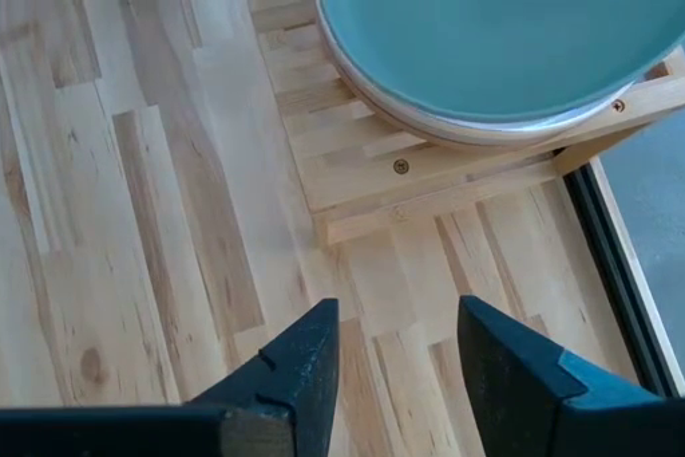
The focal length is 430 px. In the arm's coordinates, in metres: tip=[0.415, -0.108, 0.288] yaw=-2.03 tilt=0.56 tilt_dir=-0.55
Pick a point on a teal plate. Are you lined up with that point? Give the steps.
Teal plate: at (487, 60)
Spot straight below the gripper: (354, 324)
Gap right in the image ≈ 0.063 m
Gap up in the image ≈ 0.138 m
Image right, in the arm's axes = (cos(yaw), sin(yaw)) = (cos(-2.03), sin(-2.03)) = (-0.443, -0.896)
Image up, in the arm's axes = (-sin(yaw), cos(yaw)) = (0.896, -0.443)
Move = gap right × image right + gap up × image up = 0.063 × (-0.443, -0.896) + 0.138 × (0.896, -0.443) = (0.096, -0.118) m
Target = tip + move = (0.415, -0.108) + (0.096, -0.118) = (0.511, -0.226) m
Distance to move = √(0.096² + (-0.118)²) = 0.152 m
Lined up (within 0.02 m)? 0.152 ≥ 0.02, so no
